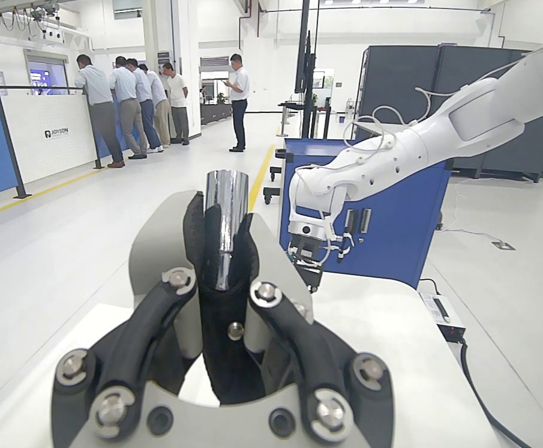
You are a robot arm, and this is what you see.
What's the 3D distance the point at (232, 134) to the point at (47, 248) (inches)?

around 212.7 inches

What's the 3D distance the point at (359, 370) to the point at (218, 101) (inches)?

around 294.9 inches

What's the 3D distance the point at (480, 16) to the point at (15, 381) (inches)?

around 356.3 inches

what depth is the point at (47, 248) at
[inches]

around 72.0 inches

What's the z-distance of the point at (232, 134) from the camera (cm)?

around 666.6 centimeters

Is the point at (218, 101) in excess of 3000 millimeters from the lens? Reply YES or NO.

YES

